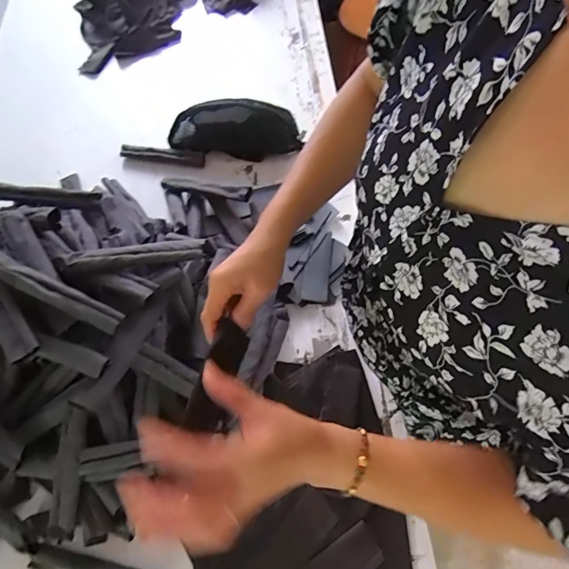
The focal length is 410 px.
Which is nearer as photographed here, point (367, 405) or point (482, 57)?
point (482, 57)

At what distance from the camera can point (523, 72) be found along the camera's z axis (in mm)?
205

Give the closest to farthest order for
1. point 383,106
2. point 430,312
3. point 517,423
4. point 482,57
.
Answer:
point 482,57 → point 517,423 → point 430,312 → point 383,106

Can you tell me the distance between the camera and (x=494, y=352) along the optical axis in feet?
0.857

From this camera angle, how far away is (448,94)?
10.24 inches

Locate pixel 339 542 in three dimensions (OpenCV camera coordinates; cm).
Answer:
(7.4, 35.1, 55.4)

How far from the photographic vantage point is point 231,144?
0.898 metres

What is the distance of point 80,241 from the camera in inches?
25.73

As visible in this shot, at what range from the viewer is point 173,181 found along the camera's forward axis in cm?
83.7

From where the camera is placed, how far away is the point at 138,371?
0.572m

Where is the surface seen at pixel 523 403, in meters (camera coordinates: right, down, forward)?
(0.150, 0.074, 0.255)

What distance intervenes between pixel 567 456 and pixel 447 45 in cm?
26.5

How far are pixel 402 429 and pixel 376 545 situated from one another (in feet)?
0.533

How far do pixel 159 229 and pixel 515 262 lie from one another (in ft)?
2.129

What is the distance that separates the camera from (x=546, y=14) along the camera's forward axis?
19.8 centimetres

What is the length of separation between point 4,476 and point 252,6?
1.229m

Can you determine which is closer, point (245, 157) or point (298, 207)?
point (298, 207)

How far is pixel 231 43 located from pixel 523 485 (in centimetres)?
124.8

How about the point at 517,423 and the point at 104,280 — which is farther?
the point at 104,280

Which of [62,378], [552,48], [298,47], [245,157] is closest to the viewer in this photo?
[552,48]

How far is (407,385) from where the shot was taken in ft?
1.502

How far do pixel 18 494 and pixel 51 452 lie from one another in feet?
0.400

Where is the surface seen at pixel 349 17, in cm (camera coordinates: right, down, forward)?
(21.3, -88.3, 134.8)
